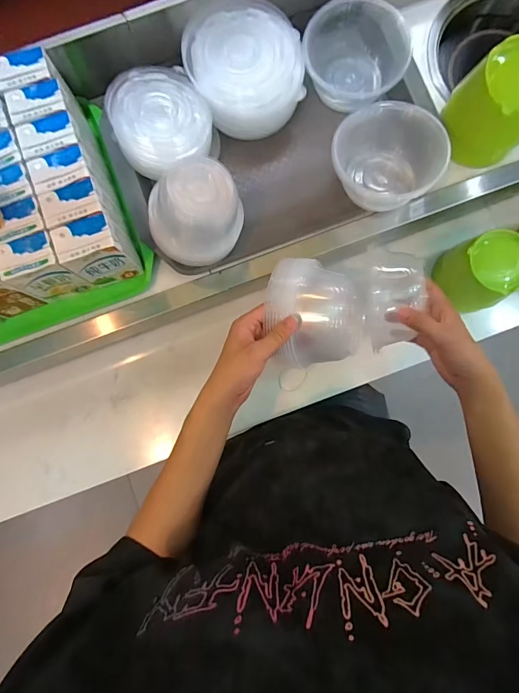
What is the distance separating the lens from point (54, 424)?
25.08 inches

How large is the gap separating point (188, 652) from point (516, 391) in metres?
1.68

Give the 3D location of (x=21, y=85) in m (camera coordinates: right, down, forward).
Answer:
(-0.275, -0.301, 0.440)

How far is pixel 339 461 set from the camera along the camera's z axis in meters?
0.37

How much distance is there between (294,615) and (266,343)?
24.4cm

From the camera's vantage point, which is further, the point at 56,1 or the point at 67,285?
the point at 56,1

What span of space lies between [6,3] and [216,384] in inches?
75.11

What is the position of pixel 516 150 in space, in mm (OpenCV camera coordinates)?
(373, -284, 552)

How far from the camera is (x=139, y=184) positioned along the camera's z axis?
50.6cm

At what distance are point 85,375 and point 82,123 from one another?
14.69 inches

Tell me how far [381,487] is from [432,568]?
0.281 feet

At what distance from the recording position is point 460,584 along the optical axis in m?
0.22

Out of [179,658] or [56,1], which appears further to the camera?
[56,1]

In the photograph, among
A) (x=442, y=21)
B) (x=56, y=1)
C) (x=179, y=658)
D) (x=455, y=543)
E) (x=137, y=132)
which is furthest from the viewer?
(x=56, y=1)

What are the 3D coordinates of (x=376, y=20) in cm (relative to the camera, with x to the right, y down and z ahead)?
(15.5, -43.1, 50.4)

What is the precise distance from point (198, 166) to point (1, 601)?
1.97 m

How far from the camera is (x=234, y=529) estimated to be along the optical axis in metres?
0.33

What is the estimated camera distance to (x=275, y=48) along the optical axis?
1.563ft

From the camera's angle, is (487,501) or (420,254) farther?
(420,254)

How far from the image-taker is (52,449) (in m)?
0.64

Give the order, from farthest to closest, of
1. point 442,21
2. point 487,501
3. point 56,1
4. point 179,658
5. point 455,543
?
1. point 56,1
2. point 442,21
3. point 487,501
4. point 455,543
5. point 179,658

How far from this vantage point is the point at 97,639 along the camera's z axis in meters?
0.26

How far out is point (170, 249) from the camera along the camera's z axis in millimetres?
492
